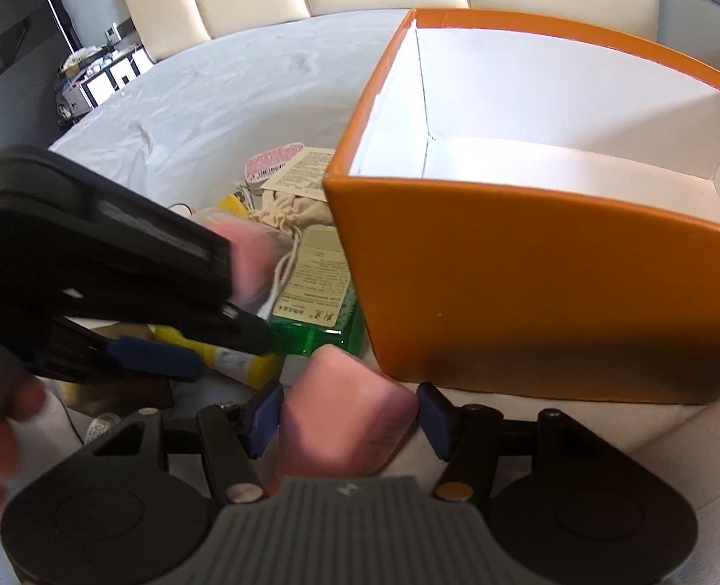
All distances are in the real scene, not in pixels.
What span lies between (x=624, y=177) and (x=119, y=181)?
619mm

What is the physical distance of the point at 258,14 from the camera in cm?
90.2

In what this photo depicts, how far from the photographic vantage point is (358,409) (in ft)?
0.401

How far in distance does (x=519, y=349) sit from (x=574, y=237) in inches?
2.48

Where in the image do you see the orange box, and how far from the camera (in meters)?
(524,292), 0.106 meters

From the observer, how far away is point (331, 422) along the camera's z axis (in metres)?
0.122

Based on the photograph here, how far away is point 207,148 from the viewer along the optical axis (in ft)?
1.326

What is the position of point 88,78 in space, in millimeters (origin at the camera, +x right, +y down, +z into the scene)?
(-1255, -1019, 1086)

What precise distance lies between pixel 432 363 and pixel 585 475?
0.105 m

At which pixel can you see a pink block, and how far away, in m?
(344, 412), 0.123 m

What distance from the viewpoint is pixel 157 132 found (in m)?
0.512

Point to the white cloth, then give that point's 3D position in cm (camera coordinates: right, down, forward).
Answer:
(213, 92), at (-27.4, -38.3, 56.5)

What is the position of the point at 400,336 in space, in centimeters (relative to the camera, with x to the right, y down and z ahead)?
(1.7, 1.8, 14.4)

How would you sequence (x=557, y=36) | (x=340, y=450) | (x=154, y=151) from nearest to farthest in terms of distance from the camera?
1. (x=340, y=450)
2. (x=557, y=36)
3. (x=154, y=151)

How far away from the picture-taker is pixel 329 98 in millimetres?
414

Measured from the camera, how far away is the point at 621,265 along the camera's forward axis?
86mm

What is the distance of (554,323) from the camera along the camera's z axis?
0.377 feet

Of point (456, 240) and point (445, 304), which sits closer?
point (456, 240)

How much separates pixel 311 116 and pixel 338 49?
29.3 cm
